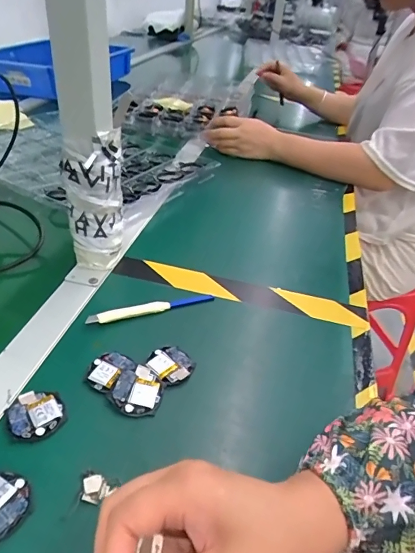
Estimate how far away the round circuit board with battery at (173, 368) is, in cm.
38.4
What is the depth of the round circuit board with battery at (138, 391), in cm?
35.4
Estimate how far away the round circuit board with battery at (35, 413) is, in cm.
32.9
